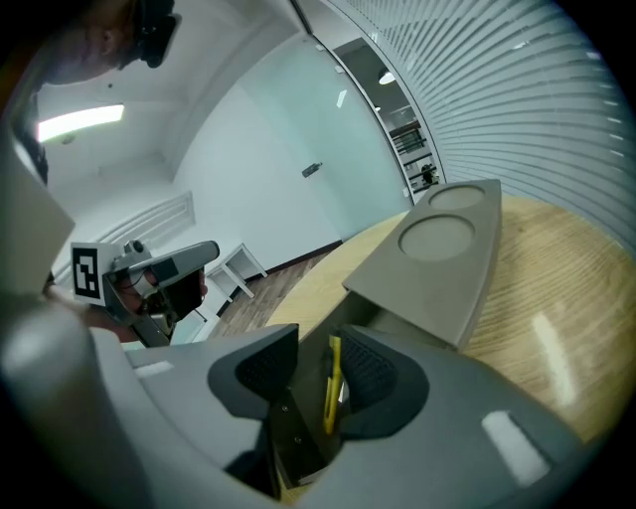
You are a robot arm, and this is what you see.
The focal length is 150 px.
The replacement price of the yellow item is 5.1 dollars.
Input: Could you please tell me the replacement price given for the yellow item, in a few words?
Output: 5.1 dollars
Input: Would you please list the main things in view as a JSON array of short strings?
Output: ["gripper jaws", "yellow object", "grey tray-like object with round recesses", "wooden table", "window blinds", "glass door", "ceiling light", "handheld device with a black-and-white marker", "person"]
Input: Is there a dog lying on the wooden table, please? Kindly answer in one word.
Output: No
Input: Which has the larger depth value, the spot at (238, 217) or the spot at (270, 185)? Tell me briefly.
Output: The spot at (238, 217).
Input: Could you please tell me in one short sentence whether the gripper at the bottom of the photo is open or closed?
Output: The gripper appears to be partly open, with a gap between its jaws.
